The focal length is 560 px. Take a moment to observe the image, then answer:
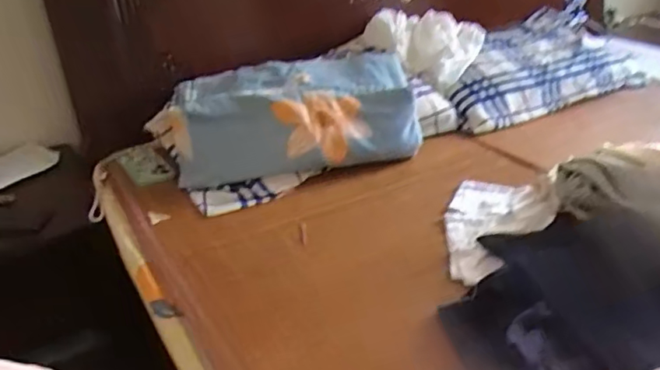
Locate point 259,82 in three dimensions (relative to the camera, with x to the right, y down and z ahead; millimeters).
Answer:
(-141, -206, 1128)

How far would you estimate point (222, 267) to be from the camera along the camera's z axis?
2.990 feet

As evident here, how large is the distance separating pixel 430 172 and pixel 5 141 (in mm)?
988

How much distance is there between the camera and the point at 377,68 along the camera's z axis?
3.844 feet

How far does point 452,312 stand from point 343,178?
1.390 feet

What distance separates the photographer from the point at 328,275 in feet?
2.809

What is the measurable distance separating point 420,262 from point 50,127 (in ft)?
3.070

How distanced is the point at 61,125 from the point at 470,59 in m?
0.982

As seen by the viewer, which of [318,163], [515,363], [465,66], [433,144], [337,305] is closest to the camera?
[515,363]

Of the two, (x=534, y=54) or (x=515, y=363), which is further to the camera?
(x=534, y=54)

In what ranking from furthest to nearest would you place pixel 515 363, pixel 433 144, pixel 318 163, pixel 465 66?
pixel 465 66
pixel 433 144
pixel 318 163
pixel 515 363

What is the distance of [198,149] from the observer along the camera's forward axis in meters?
1.105

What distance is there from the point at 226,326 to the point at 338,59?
2.293 feet

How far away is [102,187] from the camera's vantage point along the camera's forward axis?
3.397ft

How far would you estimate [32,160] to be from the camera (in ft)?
3.792

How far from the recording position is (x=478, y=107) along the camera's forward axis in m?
1.294

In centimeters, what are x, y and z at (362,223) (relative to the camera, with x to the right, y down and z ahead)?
(5.5, 6.6, 96.6)

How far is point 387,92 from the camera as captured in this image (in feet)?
3.688

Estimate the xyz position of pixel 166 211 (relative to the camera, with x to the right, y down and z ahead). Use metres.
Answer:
(-0.288, 0.046, 0.992)

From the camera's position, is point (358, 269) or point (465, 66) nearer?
point (358, 269)

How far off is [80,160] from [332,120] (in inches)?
26.27

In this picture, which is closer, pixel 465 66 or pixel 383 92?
pixel 383 92

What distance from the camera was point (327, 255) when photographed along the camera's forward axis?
90.0 centimetres
